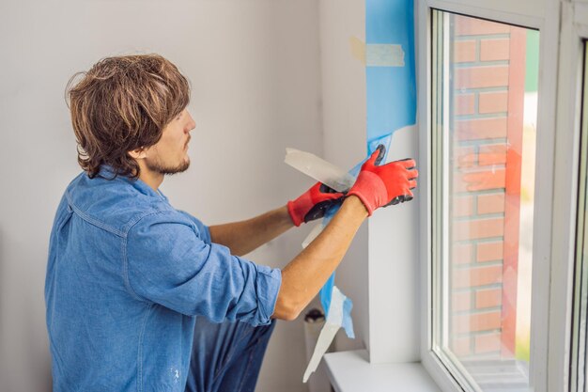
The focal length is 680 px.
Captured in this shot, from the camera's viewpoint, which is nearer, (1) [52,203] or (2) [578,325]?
(2) [578,325]

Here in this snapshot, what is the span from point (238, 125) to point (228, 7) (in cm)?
34

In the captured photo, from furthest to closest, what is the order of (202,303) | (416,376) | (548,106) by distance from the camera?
(416,376) > (202,303) > (548,106)

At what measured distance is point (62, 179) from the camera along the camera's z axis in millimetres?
1978

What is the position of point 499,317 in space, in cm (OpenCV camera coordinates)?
(47, 28, 156)

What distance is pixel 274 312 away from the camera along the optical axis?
1413 mm

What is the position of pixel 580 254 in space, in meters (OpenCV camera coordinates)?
(0.47, 0.10, 1.13)

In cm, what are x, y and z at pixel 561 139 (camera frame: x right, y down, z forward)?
(44, -9, 111)

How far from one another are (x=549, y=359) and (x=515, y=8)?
63cm

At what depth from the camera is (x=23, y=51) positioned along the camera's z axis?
6.15 ft

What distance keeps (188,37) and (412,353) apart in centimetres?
110

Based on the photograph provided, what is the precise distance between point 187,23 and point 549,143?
46.1 inches

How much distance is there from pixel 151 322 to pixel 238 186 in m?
0.70

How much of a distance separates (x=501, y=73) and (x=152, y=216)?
769mm

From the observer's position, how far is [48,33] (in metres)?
1.88

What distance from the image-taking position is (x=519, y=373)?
1.45 m

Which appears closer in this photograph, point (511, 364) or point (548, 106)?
point (548, 106)

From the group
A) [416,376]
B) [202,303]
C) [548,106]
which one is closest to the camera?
[548,106]

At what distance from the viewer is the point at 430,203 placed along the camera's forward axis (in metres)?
1.71

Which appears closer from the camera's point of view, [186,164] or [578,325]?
[578,325]

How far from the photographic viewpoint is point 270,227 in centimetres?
185

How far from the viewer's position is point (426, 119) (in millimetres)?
1643

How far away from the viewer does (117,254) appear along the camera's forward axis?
1.38 metres
